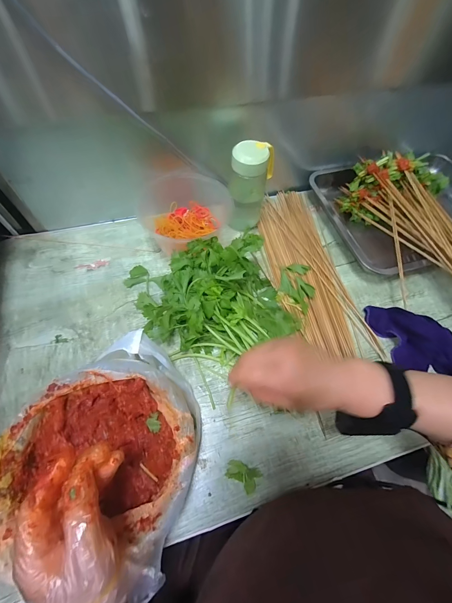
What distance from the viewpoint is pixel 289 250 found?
1.754 ft

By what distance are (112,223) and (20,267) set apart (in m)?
0.186

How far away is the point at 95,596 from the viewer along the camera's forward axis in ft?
0.667

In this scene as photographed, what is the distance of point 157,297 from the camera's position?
47.2 centimetres

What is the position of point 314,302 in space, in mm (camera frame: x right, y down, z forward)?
(162, 1, 478)

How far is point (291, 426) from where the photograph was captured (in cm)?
38.4

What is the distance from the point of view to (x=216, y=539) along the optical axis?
34.4 cm

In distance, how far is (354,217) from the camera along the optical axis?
0.590 meters

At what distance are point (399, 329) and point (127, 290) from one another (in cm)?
48.3

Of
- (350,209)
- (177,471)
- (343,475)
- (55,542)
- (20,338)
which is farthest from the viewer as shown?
(350,209)

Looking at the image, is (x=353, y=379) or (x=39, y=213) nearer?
(x=353, y=379)

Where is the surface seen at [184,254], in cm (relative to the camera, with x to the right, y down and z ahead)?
(-7.2, -8.1, 45.0)

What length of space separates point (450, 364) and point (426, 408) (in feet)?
0.709

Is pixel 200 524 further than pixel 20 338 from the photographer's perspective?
No

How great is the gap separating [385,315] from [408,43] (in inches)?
56.86

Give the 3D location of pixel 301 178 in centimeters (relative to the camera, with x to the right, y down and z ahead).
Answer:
(18.6, -30.3, 64.1)

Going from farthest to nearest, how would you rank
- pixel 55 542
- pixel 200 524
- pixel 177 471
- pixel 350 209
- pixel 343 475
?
1. pixel 350 209
2. pixel 343 475
3. pixel 200 524
4. pixel 177 471
5. pixel 55 542

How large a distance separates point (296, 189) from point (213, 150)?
0.751 ft

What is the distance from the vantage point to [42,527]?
0.212 meters

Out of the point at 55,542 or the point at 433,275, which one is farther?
the point at 433,275

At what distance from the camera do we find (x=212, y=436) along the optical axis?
1.219 feet

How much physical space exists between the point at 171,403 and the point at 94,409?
105mm

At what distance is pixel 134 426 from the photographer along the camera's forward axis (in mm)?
336
